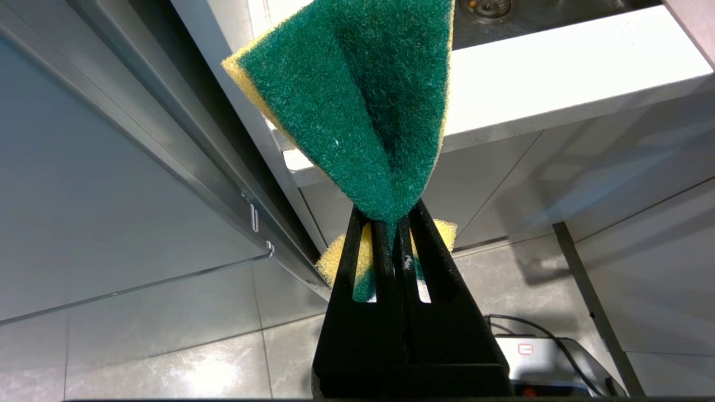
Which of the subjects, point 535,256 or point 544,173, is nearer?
point 544,173

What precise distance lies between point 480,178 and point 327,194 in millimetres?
259

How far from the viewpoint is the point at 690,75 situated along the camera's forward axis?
0.375 meters

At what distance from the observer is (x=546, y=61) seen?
1.279ft

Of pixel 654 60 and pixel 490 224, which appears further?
pixel 490 224

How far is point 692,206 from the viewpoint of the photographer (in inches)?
26.14

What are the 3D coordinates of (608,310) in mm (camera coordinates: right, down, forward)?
(677, 281, 975)

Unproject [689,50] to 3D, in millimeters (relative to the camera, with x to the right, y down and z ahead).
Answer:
(358, -170, 388)

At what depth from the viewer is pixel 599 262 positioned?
37.60 inches

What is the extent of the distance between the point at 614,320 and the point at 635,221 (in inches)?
12.64

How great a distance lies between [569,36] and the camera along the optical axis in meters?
0.401

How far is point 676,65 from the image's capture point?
1.249ft

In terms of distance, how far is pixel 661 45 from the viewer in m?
0.391

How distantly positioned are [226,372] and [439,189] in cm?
85.9

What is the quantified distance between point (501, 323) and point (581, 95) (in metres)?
0.794

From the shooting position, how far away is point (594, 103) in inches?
14.64

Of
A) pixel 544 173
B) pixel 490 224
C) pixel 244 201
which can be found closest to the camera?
pixel 244 201
